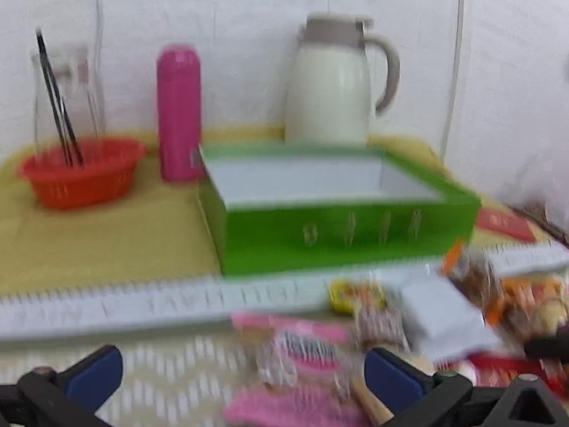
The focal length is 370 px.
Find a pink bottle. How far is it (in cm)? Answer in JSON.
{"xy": [178, 62], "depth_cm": 43.9}
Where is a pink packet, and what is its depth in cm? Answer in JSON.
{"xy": [309, 413], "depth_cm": 16.8}
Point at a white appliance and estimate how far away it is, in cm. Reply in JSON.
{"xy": [328, 108], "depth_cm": 48.4}
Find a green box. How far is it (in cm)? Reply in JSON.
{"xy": [278, 207], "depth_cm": 28.8}
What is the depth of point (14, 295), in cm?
28.0
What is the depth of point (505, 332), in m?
0.24
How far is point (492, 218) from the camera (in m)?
0.47
